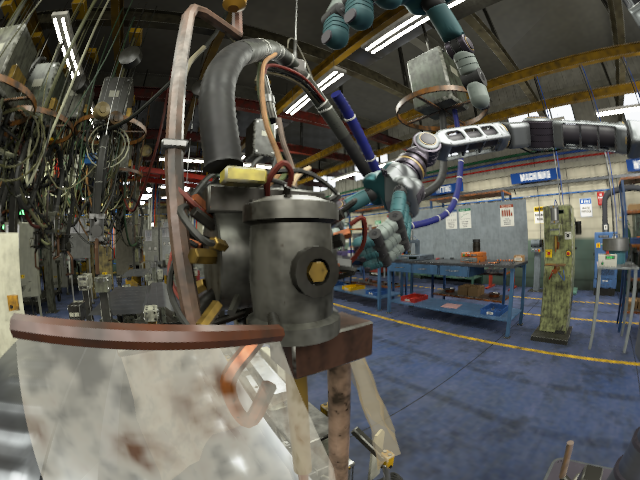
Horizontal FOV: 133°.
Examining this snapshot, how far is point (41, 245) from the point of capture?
6.210 feet

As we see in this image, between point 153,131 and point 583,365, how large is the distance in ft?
26.331

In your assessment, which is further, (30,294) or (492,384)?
(30,294)

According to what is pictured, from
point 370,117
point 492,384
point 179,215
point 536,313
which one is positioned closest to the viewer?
point 179,215

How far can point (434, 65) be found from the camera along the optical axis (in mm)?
1679

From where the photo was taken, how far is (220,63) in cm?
34.3

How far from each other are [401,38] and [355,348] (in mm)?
4162

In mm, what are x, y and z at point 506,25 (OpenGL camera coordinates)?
(3530, 4060, -3210)

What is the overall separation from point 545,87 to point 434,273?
18.866 feet

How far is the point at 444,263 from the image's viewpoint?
3.377 m

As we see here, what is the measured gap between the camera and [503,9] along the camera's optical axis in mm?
2834

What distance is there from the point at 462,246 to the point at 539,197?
10.859 ft

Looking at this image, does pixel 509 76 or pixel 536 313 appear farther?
pixel 536 313

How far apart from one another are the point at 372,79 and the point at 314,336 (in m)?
4.235

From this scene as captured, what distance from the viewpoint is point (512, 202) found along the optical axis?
309.5 centimetres

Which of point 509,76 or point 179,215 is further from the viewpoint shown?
point 509,76

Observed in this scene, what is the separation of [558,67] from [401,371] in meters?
4.338

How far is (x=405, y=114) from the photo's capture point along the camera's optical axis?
15.366ft

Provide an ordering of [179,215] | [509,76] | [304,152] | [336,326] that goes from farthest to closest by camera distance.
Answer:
[304,152] → [509,76] → [336,326] → [179,215]

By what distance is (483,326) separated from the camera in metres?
3.142

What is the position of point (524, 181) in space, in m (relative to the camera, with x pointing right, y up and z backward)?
(4.786, 1.369, -5.105)

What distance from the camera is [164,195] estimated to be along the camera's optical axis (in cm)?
958.5

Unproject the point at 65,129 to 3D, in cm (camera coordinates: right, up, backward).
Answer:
(-278.6, 120.9, -191.5)
